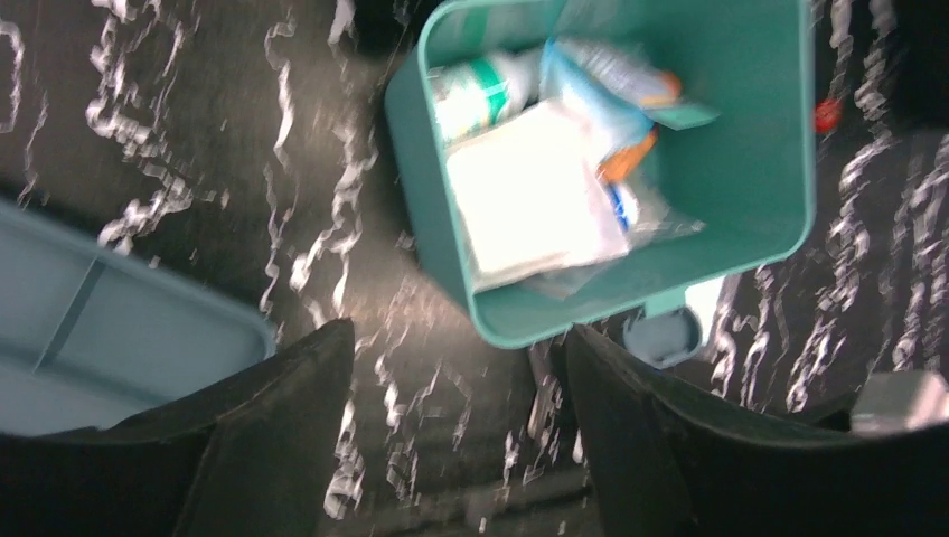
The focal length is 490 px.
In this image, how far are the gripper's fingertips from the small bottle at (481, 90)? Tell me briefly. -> Around 18.7 cm, I'd say.
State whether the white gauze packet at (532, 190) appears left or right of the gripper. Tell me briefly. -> Right, I think.
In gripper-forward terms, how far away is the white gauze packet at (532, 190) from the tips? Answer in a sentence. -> That'd be 13.8 cm.
